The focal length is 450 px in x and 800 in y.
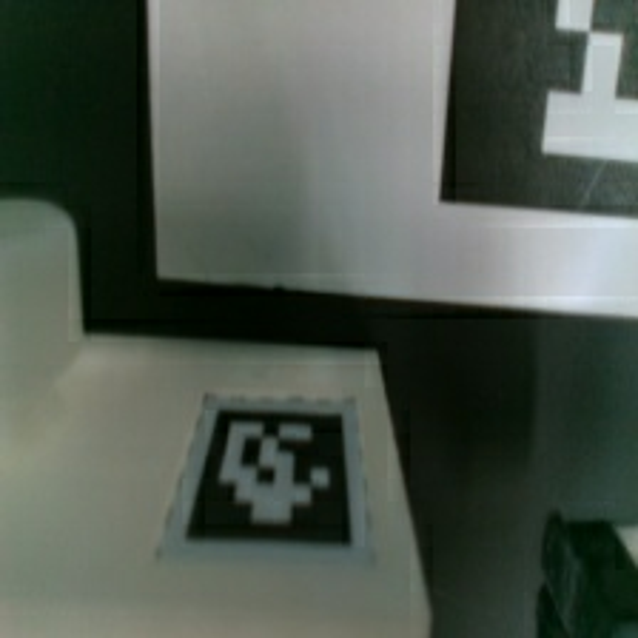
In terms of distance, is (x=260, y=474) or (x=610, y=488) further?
(x=610, y=488)

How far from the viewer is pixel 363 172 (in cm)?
8.3

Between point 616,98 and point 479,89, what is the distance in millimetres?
25

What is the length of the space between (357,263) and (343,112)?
0.02 metres

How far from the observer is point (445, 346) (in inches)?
3.51

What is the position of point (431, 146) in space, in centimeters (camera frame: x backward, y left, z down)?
(-8.2, -2.0, -1.7)

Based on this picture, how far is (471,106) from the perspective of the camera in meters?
0.08

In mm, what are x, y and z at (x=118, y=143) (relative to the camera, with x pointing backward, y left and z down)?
(-82, 37, -17)

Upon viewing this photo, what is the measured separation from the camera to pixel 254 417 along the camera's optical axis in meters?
0.07

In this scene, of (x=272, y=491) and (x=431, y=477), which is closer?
(x=272, y=491)

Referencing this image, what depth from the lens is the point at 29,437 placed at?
6.1 cm

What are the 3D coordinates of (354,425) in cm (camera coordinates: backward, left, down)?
(-7.1, -0.5, 1.0)

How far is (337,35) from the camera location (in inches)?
3.11

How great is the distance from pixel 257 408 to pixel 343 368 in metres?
0.02

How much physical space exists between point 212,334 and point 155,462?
2.9cm

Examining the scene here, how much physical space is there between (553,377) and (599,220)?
1.9 centimetres

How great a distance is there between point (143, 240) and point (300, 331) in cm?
3.1

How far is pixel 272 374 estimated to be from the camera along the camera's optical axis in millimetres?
80

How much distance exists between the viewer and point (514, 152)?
8.3 centimetres

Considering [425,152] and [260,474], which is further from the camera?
[425,152]

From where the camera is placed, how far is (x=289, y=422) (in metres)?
0.07
